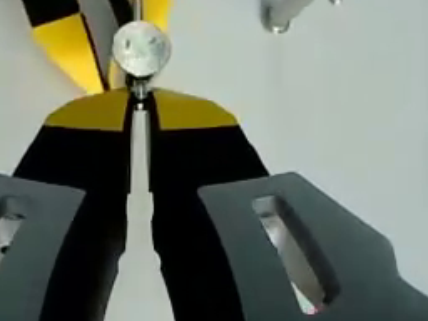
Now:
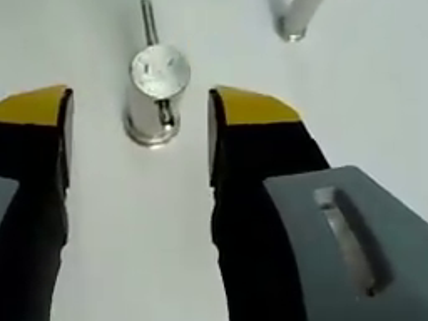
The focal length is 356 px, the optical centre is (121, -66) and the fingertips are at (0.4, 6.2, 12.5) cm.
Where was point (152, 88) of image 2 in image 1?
[131, 64]
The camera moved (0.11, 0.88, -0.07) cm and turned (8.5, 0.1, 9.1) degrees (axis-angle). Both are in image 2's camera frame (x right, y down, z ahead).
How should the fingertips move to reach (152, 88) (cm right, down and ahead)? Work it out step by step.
Same point in image 1: (131, 64)
Lens distortion: too large to triangulate
Depth by eye: about 10.1 cm
Right of the camera: about 0.9 cm
Down from the camera: about 4.7 cm
From the fingertips = (right, down, depth) - fingertips = (0.9, 4.7, 10.1) - (0.4, 6.2, 12.5) = (0.5, -1.5, -2.4) cm
Between the fingers? maybe
